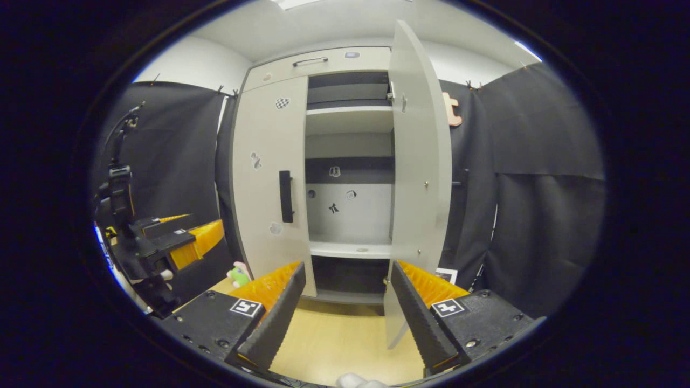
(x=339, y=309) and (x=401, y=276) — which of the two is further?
(x=339, y=309)

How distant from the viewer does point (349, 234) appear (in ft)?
2.57

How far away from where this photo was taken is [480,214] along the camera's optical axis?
2.820 ft

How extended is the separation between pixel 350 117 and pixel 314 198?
0.45 meters

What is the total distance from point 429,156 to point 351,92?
56.8 cm

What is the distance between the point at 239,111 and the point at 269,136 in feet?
0.61

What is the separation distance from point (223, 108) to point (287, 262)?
1.27 metres

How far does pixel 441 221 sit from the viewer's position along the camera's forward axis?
158 mm

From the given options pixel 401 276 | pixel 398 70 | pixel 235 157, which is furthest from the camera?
pixel 235 157

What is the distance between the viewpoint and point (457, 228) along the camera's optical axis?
904 mm

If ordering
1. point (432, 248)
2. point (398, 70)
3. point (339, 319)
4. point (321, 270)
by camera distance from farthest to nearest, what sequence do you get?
point (321, 270)
point (339, 319)
point (398, 70)
point (432, 248)

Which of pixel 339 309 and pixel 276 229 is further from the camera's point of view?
pixel 339 309

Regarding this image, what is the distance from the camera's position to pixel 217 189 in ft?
3.11

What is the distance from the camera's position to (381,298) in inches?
21.96

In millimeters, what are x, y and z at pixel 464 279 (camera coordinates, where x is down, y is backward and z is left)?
(703, -947, -899)

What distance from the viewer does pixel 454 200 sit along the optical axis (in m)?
0.89

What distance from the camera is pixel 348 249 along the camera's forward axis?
548 mm

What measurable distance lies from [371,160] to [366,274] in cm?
56.5

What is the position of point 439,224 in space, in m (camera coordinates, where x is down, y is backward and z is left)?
(0.031, -0.158, -0.096)

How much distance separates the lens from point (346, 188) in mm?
748

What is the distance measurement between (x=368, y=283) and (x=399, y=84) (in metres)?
0.77

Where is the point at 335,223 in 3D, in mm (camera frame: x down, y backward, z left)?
(131, -786, 53)

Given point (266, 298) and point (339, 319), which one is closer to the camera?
point (266, 298)
